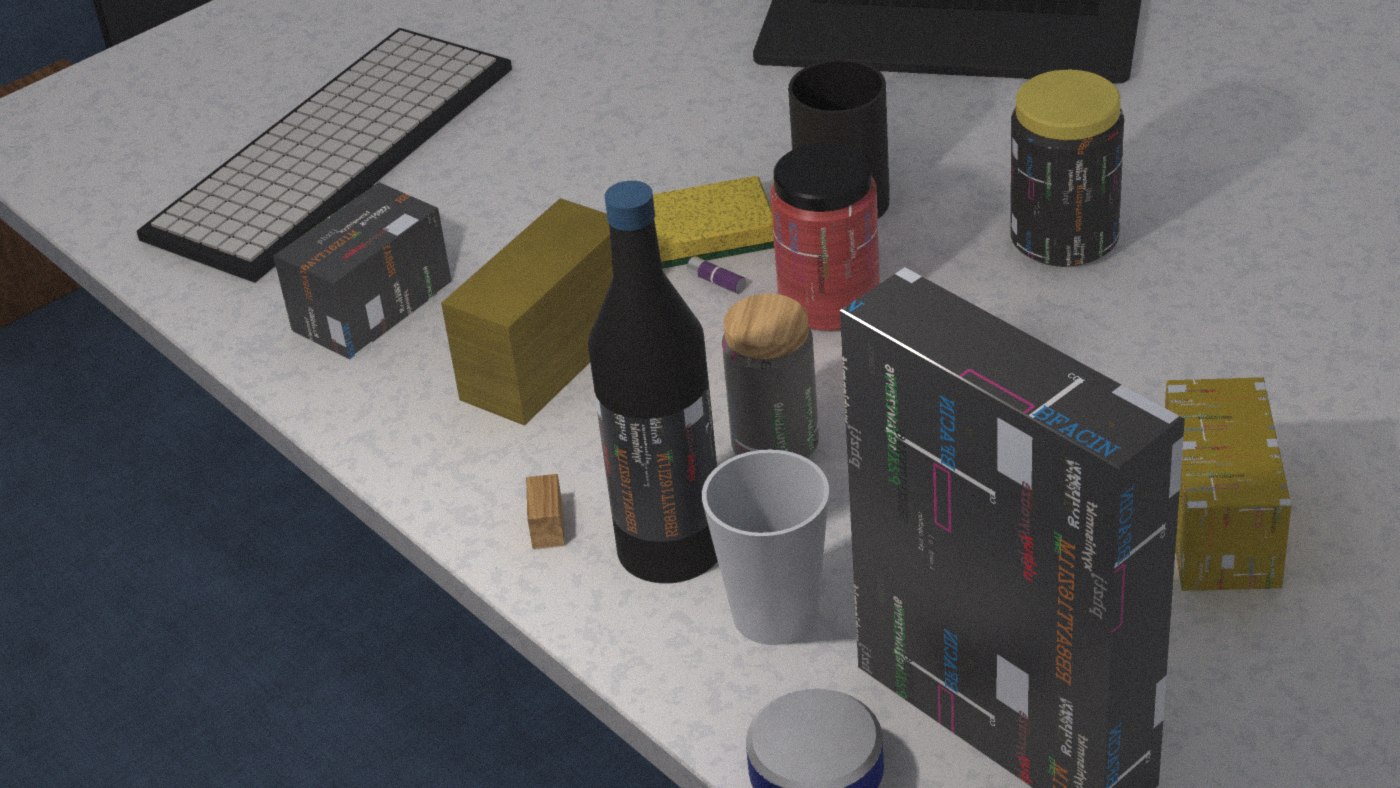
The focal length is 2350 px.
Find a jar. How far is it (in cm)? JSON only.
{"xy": [825, 229], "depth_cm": 175.0}
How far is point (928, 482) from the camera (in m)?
1.373
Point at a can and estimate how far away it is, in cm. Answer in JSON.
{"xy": [815, 742], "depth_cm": 145.3}
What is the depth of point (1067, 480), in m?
1.271
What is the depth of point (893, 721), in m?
1.507
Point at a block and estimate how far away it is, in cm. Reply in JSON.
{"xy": [545, 511], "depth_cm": 164.1}
